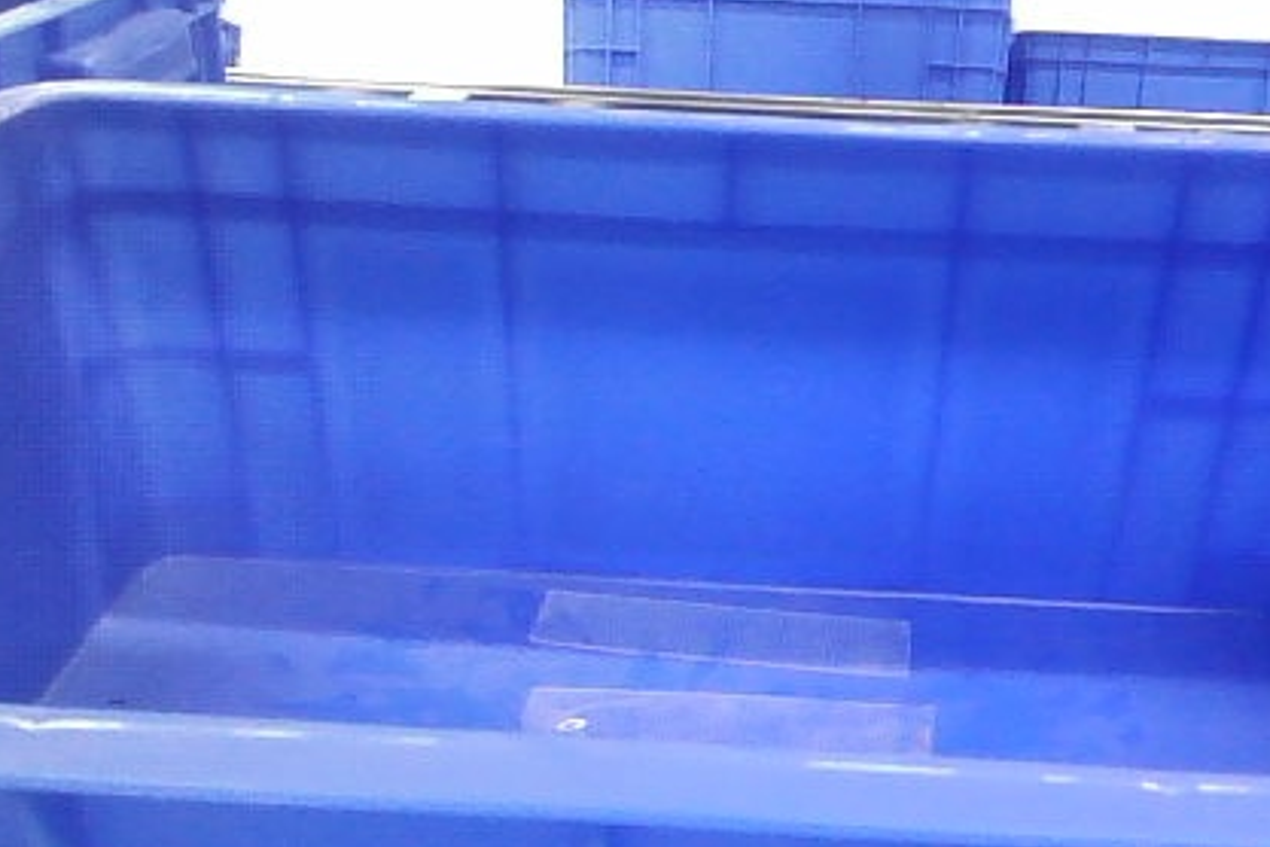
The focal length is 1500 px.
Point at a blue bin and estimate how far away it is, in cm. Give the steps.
Pixel: (656, 25)
Edge pixels: (565, 19), (1009, 40)
Span in the image = √((1009 - 565)² + (40 - 19)²) = 444 px
Real span ≈ 42.0 cm
Depth = focal length × real span / span in the image = 1500 × 42.0 / 444 = 141.9 cm
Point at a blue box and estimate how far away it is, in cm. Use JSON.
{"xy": [1116, 71], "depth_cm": 172.7}
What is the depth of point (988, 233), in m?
0.45
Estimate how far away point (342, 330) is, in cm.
47.9
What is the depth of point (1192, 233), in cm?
45.2
